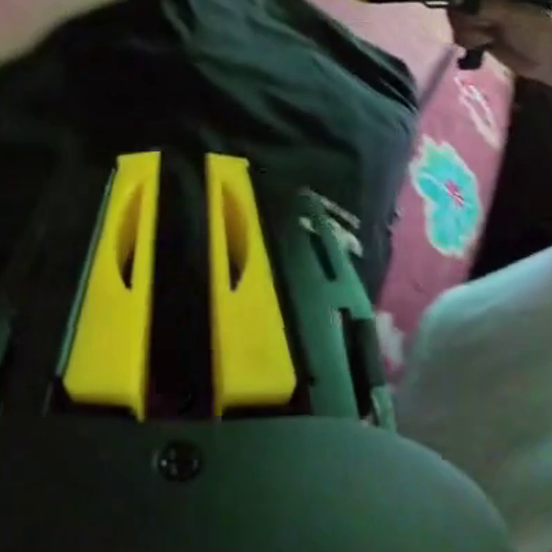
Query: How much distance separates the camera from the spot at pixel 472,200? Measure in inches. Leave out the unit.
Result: 22.6
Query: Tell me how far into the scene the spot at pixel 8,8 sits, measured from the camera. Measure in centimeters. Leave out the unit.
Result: 23.9
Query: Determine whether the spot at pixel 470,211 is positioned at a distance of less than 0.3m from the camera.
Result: no
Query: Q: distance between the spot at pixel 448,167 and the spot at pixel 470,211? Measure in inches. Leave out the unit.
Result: 3.0
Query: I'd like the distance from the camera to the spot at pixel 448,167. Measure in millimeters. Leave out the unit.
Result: 550
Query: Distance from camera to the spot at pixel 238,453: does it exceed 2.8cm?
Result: yes
